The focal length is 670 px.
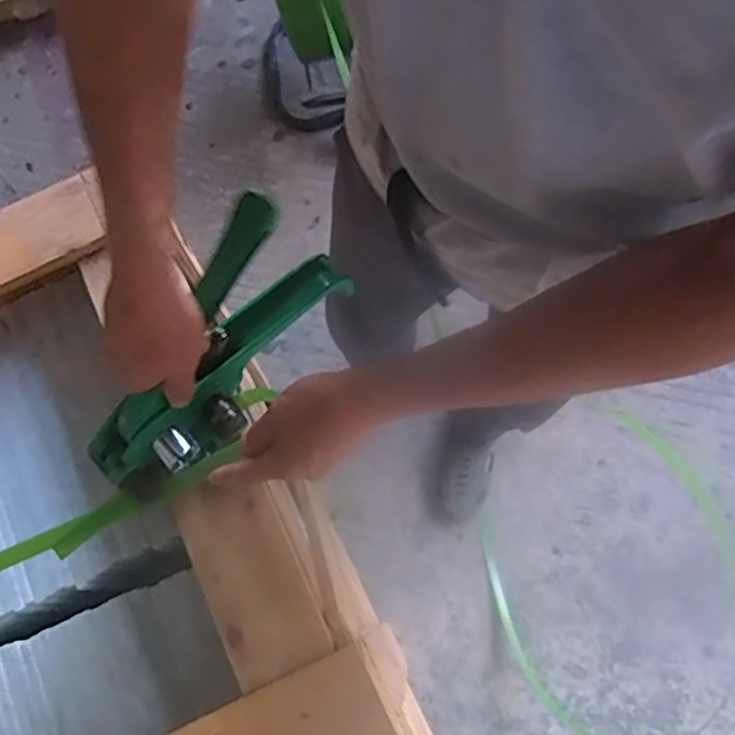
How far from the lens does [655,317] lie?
14.71 inches

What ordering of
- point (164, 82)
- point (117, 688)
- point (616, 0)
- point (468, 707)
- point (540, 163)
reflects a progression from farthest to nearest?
point (468, 707), point (117, 688), point (164, 82), point (540, 163), point (616, 0)

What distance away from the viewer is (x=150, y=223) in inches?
16.49

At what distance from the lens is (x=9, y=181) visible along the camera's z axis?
1.75 meters

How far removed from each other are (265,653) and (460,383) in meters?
0.26

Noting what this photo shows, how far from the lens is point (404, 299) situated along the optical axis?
2.988 ft

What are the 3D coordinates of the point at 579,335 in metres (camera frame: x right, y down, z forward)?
(0.125, -0.018, 0.404)

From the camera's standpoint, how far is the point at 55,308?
70.8cm

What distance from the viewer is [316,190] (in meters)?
1.58

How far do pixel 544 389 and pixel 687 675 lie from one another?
1.12 m

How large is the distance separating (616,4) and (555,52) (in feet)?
0.13

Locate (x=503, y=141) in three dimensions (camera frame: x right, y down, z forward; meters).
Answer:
(0.068, -0.113, 0.349)

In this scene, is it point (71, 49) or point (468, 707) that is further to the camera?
point (468, 707)

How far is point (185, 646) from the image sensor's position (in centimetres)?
58.4

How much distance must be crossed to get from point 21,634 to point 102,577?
0.294 feet

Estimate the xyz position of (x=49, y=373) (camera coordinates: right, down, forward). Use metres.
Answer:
(-0.329, 0.007, 0.689)

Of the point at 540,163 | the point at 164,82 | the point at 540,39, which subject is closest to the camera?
the point at 540,39

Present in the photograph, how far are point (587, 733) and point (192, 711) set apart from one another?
92.2 centimetres

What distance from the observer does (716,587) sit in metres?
1.30

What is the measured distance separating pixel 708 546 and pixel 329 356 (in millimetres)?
843

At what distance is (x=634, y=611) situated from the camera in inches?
50.70

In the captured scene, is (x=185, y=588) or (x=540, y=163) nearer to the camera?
(x=540, y=163)
